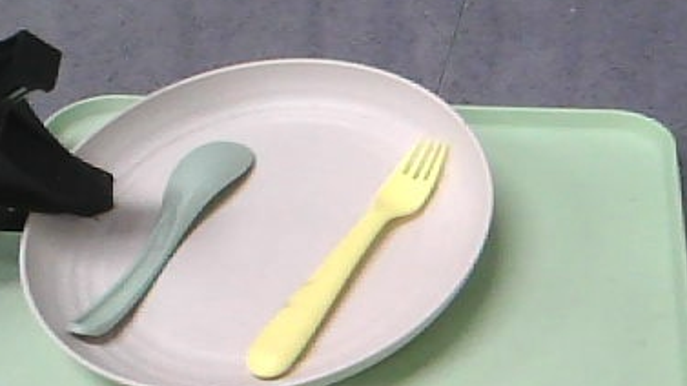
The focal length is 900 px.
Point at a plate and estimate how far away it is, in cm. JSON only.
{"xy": [328, 126], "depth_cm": 52.1}
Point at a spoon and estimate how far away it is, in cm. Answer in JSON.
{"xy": [210, 168], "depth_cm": 49.8}
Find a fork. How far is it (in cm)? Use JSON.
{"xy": [405, 190], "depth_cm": 47.9}
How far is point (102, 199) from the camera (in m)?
0.454
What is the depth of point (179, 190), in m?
0.488
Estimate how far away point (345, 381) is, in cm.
38.7
